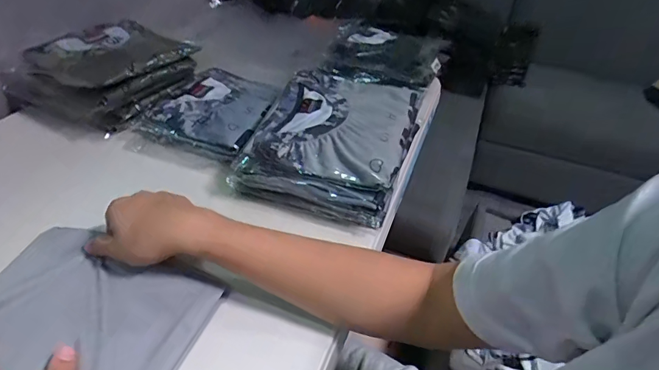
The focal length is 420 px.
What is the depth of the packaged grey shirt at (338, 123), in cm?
59.0
